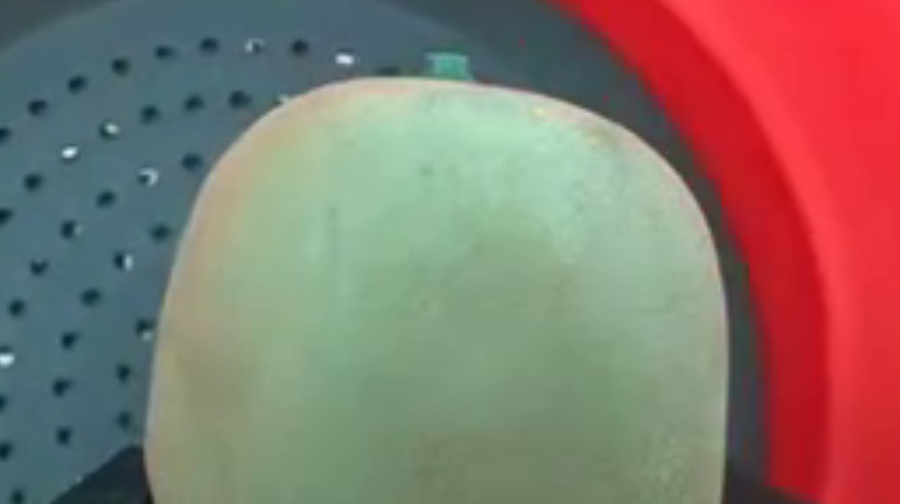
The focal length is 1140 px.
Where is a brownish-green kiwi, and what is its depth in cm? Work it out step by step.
Location: (446, 358)
Endpoints: (157, 484), (717, 502)
Size in pixels = √((717 - 157)² + (502 - 484)²) = 560 px
Real size ≈ 4.2 cm
Distance from the camera = focal length × real size / size in pixels = 1140 × 4.2 / 560 = 8.6 cm
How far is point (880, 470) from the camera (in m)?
0.126
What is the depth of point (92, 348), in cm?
14.8
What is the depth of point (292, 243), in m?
0.082
